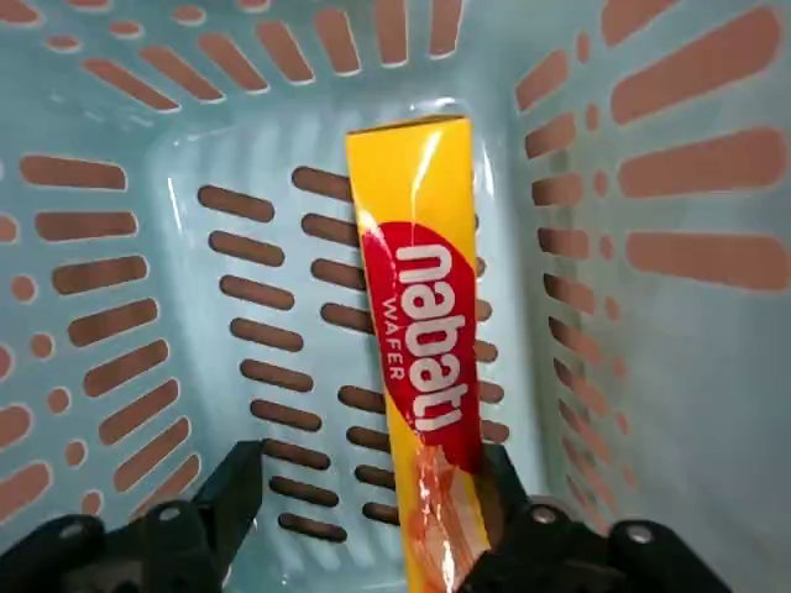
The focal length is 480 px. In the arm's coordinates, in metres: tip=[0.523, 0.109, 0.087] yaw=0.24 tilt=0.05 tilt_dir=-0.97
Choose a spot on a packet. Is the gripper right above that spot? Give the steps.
Packet: pixel (410, 167)
Spot straight below the gripper: (381, 375)
Error right in the image ≈ 0.013 m
Error up in the image ≈ 0.092 m
Image right, in the arm's axes = (cos(yaw), sin(yaw)) = (cos(0.24), sin(0.24)) = (0.971, 0.238)
Image up, in the arm's axes = (-sin(yaw), cos(yaw)) = (-0.238, 0.971)
Move = error right * image right + error up * image up = 0.013 * (0.971, 0.238) + 0.092 * (-0.238, 0.971) = (-0.009, 0.092) m
Target = tip + move = (0.523, 0.109) + (-0.009, 0.092) = (0.514, 0.201) m
Length of the move = sqrt((-0.009)^2 + 0.092^2) = 0.092 m
Lined up (within 0.02 m)? 0.092 >= 0.02, so no
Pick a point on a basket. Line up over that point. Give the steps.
Basket: pixel (186, 308)
Spot straight below the gripper: (381, 375)
Error right in the image ≈ -0.094 m
Error up in the image ≈ 0.036 m
Image right, in the arm's axes = (cos(yaw), sin(yaw)) = (cos(0.24), sin(0.24)) = (0.971, 0.238)
Image up, in the arm's axes = (-sin(yaw), cos(yaw)) = (-0.238, 0.971)
Move = error right * image right + error up * image up = -0.094 * (0.971, 0.238) + 0.036 * (-0.238, 0.971) = (-0.100, 0.013) m
Target = tip + move = (0.523, 0.109) + (-0.100, 0.013) = (0.423, 0.122) m
Length of the move = sqrt((-0.100)^2 + 0.013^2) = 0.101 m
Lined up to begin with (within 0.02 m)? 0.101 >= 0.02, so no
